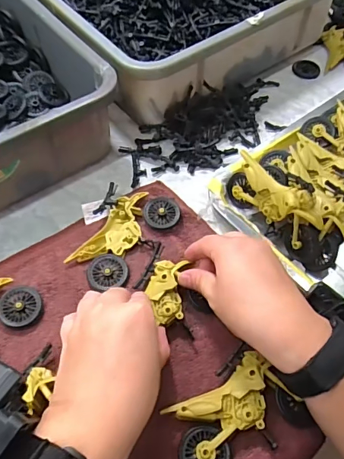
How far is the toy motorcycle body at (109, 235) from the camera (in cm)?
42.5
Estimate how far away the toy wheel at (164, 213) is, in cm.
43.8
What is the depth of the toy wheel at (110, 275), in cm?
41.0
